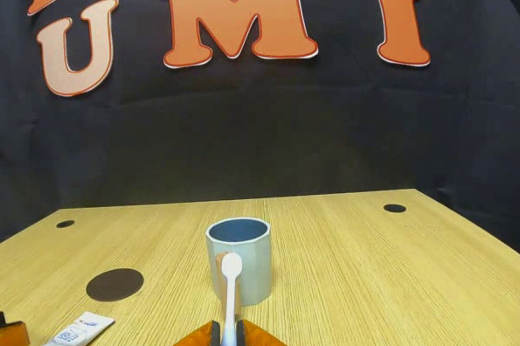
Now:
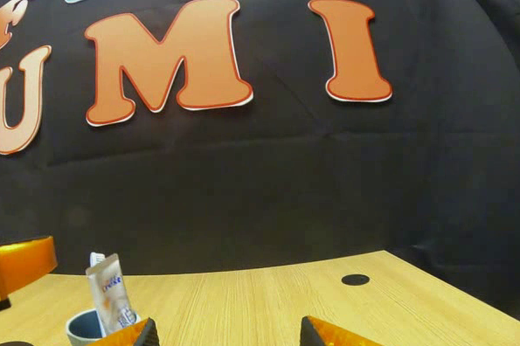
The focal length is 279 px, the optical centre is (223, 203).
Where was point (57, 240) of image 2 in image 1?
[124, 171]
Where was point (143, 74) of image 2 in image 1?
[220, 26]
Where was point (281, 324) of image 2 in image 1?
[345, 237]
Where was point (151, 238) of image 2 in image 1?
[223, 168]
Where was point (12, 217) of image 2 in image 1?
[78, 154]
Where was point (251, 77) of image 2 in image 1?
[316, 36]
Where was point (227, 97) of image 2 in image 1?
[296, 50]
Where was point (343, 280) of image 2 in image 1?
[385, 207]
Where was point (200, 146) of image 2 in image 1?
[272, 90]
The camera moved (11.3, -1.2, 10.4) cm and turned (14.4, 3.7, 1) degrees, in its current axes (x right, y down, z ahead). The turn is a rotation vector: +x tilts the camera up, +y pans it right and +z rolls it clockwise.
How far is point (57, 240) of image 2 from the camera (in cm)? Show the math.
In image 1: (124, 171)
Lens distortion: too large to triangulate
Depth by eye ≈ 61.9 cm
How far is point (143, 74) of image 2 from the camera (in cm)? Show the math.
In image 1: (220, 26)
Lens distortion: too large to triangulate
Depth by eye ≈ 50.2 cm
